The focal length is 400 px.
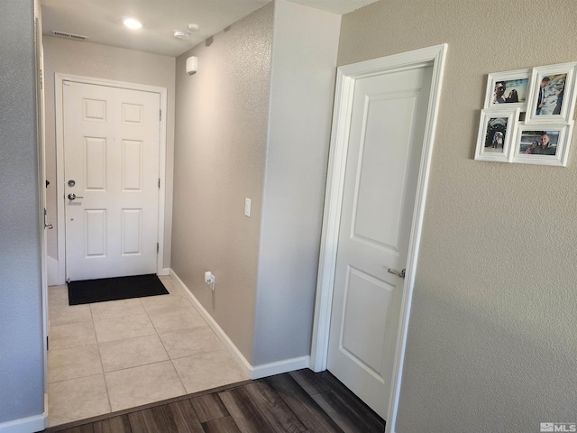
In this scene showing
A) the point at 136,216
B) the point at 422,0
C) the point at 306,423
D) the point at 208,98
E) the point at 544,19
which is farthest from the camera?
the point at 136,216

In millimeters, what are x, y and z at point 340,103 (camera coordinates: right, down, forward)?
(318, -694, 2436)

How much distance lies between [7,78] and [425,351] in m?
2.24

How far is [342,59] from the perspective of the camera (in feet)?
7.95

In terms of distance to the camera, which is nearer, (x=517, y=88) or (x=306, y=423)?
(x=517, y=88)

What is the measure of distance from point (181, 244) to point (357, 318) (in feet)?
7.20

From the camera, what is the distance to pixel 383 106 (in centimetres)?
223

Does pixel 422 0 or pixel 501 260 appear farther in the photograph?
pixel 422 0

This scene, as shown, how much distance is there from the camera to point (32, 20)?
1732 millimetres

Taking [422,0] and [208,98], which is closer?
[422,0]

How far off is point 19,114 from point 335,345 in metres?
2.20

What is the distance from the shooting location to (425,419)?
1.88 m

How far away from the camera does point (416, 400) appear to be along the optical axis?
1.93m

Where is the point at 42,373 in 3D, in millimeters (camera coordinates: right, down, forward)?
(-1248, 794, 2018)

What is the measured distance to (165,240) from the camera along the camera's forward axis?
4.37 metres

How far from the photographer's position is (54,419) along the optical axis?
2119 millimetres

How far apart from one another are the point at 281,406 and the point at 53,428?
1.22 m

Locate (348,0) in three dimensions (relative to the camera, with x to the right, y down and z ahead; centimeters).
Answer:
(33, -117, 216)

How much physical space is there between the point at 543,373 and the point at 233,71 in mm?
2459

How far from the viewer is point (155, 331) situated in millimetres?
3160

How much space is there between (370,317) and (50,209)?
3166mm

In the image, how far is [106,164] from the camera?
3953mm

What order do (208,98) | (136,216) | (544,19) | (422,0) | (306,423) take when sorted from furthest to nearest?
(136,216), (208,98), (306,423), (422,0), (544,19)
